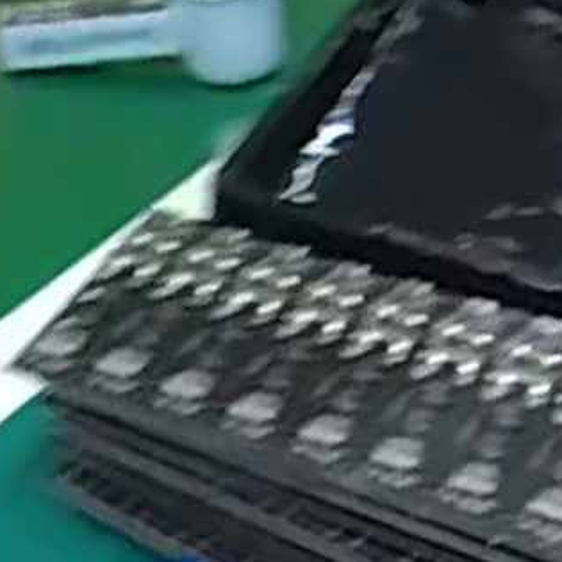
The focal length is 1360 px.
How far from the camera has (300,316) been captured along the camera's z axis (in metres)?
0.486

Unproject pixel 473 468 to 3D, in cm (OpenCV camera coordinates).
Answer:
(6.0, 5.8, 42.2)

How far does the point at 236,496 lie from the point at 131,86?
38.6cm

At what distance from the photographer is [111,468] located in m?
0.471

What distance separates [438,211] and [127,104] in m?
0.197

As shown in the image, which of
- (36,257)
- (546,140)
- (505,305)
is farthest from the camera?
(36,257)

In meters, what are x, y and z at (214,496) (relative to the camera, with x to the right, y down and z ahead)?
(-0.021, 0.070, 0.450)

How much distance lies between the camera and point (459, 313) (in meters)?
0.483

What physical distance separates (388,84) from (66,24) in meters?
0.184

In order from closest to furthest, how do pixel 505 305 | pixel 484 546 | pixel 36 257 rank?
pixel 484 546, pixel 505 305, pixel 36 257

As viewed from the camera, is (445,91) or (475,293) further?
(445,91)

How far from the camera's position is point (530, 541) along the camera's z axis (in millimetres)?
408

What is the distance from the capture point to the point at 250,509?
1.460 ft

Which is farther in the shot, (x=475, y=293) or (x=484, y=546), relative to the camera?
(x=475, y=293)

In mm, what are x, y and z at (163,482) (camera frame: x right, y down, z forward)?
(-39, 67, 462)

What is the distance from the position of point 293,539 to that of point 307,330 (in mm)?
76

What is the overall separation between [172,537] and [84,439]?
4.5 centimetres

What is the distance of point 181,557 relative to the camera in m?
0.471

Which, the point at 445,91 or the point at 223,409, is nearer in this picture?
the point at 223,409

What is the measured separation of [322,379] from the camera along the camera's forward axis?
460mm

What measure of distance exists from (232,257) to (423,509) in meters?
0.136

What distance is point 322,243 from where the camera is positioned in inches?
20.33

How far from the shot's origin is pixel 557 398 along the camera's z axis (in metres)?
0.452
